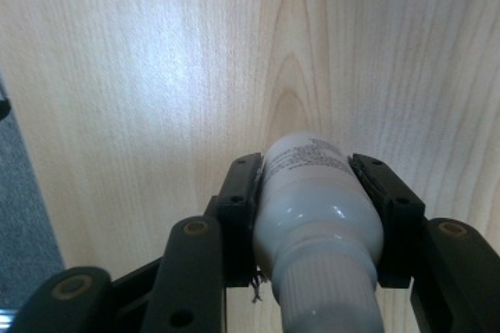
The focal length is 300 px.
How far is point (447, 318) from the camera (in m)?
0.059
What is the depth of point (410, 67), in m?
0.134
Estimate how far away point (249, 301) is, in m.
0.187
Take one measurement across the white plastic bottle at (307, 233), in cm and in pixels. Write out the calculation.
Physical size ≈ 3.1 cm
Opposite edges: (254, 233), (382, 233)
Size in the image = 382 − 254 = 128 px
